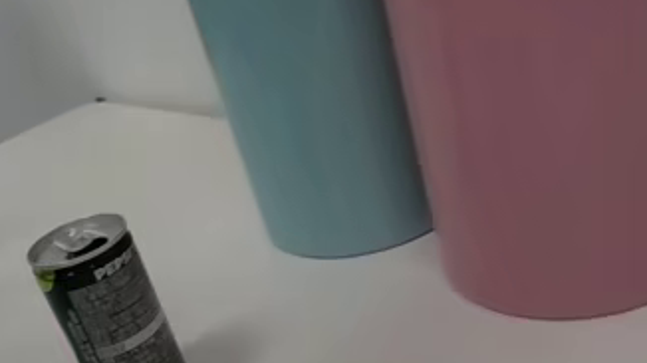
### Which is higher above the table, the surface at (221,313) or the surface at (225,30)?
surface at (225,30)

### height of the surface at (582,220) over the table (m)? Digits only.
0.057

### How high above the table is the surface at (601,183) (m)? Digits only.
0.075

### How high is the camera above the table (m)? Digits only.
0.251

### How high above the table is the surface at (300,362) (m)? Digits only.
0.000

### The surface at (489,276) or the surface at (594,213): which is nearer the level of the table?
surface at (489,276)

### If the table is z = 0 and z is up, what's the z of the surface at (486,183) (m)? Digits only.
0.080

